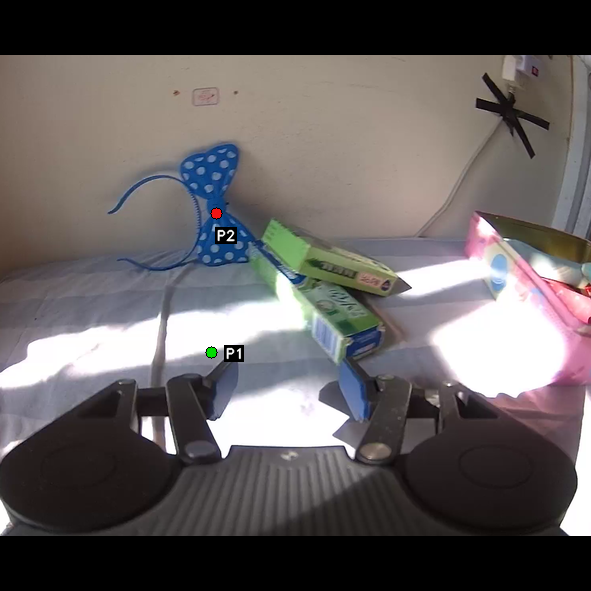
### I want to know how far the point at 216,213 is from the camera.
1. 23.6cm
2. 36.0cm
2

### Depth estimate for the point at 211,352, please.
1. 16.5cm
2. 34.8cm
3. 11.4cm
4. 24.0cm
4

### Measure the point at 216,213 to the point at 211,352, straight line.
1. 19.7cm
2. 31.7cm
1

